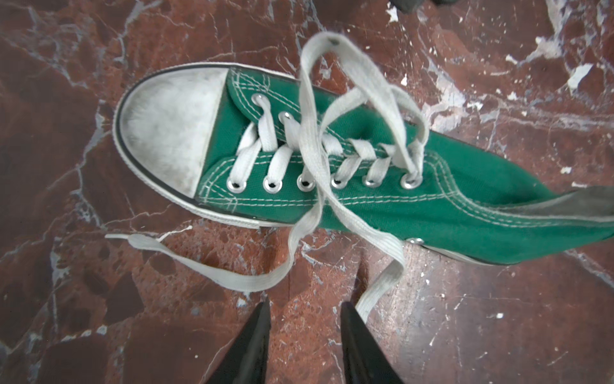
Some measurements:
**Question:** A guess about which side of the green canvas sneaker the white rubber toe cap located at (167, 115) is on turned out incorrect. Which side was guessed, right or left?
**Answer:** right

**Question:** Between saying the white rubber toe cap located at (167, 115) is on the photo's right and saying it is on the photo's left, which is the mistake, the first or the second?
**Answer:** the first

